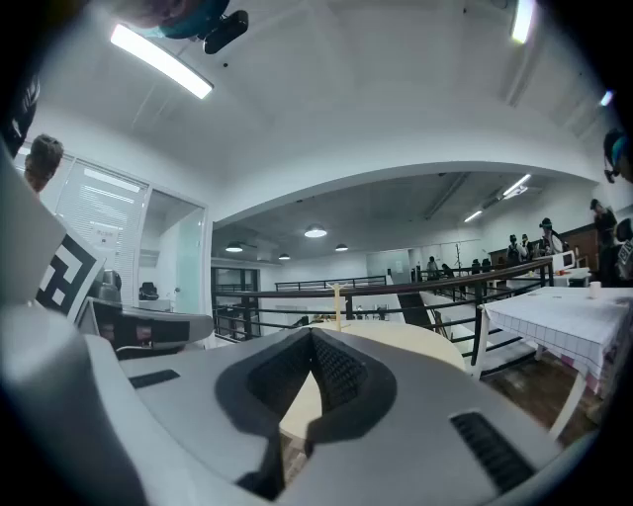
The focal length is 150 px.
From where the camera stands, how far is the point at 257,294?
5.925 ft

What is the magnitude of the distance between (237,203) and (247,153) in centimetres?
96.4

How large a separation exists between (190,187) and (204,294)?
1661 millimetres

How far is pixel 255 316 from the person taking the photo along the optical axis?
6.79 meters

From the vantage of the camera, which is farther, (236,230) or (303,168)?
(236,230)

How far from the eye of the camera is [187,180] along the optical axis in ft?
5.74

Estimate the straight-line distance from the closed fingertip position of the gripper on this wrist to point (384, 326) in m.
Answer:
1.04

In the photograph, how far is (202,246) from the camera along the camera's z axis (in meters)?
1.97

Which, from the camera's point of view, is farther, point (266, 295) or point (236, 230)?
point (236, 230)

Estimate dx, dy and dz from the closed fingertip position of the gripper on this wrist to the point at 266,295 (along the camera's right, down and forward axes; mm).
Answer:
(-569, 451, 1648)

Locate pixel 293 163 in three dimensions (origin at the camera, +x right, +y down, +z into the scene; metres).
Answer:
(-0.266, -1.202, 1.771)

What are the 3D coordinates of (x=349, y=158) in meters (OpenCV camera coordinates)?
(0.407, -1.090, 1.490)

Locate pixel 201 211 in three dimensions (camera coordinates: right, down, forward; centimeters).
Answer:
(-183.1, -70.4, 205.4)

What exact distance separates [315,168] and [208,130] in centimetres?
199.8

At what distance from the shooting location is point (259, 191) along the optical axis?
191.4cm

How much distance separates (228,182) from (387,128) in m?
2.54

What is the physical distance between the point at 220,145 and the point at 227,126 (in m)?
0.41

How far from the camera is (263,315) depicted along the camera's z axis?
6917 mm

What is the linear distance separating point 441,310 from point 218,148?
7294 millimetres

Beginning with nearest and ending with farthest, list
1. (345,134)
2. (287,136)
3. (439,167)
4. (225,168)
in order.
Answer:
(439,167) → (345,134) → (287,136) → (225,168)

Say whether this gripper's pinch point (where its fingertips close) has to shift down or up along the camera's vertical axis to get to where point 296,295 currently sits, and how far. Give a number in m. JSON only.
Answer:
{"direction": "down", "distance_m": 0.382}

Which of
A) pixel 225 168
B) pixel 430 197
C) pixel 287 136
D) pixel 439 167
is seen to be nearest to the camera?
pixel 439 167

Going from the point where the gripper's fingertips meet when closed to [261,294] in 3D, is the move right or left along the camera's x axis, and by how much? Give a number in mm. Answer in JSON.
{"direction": "left", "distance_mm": 645}

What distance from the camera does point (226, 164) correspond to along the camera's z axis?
2.41 m

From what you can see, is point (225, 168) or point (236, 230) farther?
point (236, 230)

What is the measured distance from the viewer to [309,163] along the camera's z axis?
167.7 centimetres

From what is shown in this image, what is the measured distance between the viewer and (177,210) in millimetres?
1883
